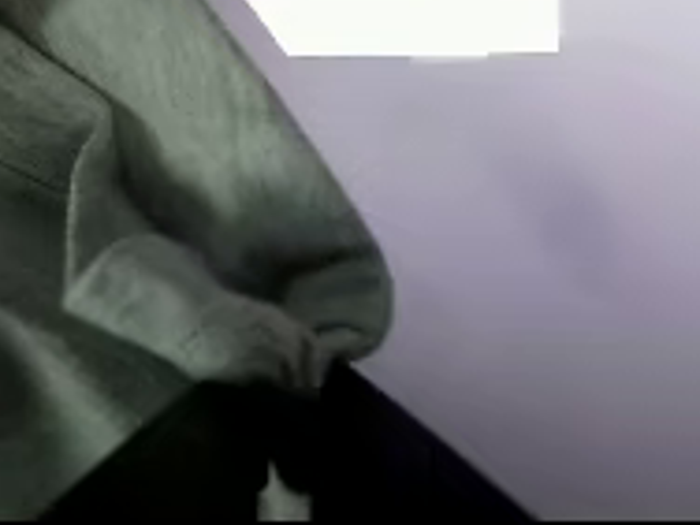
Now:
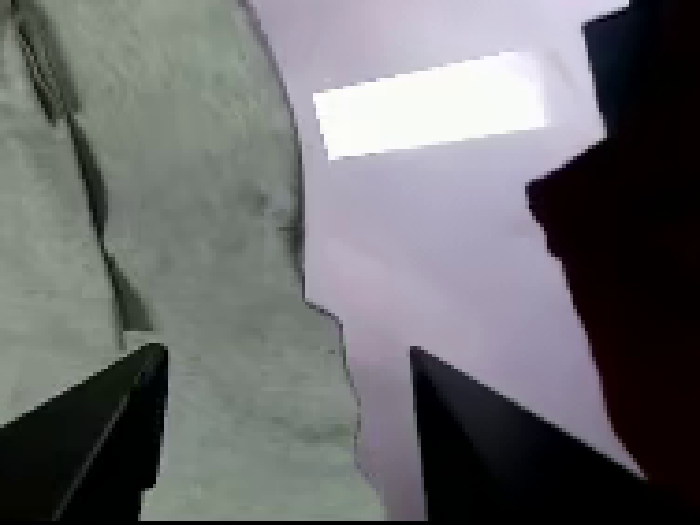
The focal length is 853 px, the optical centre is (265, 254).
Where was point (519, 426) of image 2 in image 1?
on the gripper
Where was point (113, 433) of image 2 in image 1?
on the gripper
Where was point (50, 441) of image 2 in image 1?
on the gripper
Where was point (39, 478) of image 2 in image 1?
on the gripper
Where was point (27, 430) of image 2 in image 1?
on the gripper
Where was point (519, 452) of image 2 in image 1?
on the gripper
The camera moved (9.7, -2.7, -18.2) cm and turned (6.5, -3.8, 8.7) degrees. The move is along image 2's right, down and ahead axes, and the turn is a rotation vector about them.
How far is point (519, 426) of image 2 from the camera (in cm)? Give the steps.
Same point in image 1: it moves with the camera, so can't triangulate
Depth ≈ 12.6 cm
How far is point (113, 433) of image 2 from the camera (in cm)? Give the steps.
Same point in image 1: it moves with the camera, so can't triangulate
Depth ≈ 13.1 cm
